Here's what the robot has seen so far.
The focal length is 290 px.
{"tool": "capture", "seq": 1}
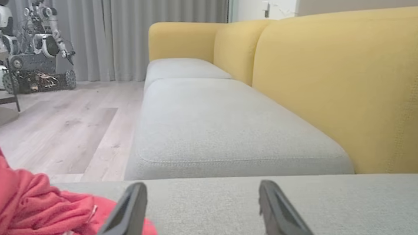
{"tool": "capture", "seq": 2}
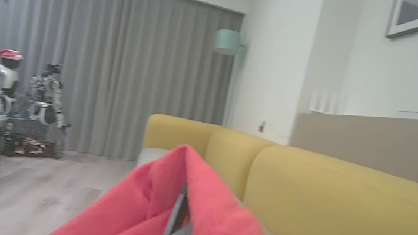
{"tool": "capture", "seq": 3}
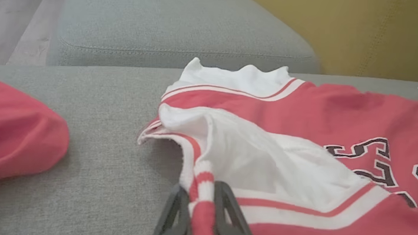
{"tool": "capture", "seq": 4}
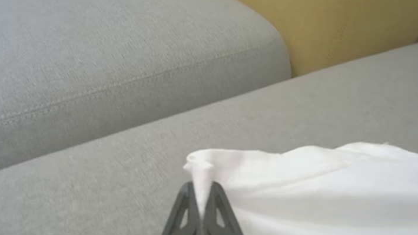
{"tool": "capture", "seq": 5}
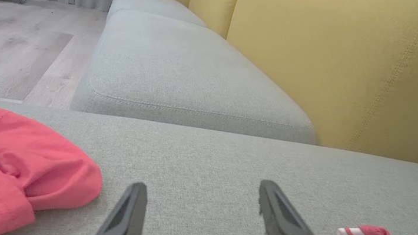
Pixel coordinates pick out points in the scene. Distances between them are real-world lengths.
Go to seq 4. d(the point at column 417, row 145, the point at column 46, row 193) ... 29.9 cm.
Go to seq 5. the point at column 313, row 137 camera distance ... 72.5 cm.
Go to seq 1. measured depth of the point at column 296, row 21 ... 130.0 cm.
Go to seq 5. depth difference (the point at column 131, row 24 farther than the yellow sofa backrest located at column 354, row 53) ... 38.0 cm.
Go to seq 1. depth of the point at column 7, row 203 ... 22.3 cm.
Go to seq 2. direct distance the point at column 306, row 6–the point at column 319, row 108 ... 74.9 cm.
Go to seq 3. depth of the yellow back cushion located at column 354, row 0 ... 63.7 cm.
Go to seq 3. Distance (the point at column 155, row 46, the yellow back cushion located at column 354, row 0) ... 42.1 cm.
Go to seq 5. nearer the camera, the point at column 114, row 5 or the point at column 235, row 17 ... The point at column 235, row 17.
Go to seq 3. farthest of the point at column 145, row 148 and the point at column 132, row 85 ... The point at column 132, row 85.
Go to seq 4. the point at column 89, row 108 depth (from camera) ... 36.5 cm.
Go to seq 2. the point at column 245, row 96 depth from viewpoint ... 301.7 cm.
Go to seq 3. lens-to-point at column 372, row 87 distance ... 42.2 cm.
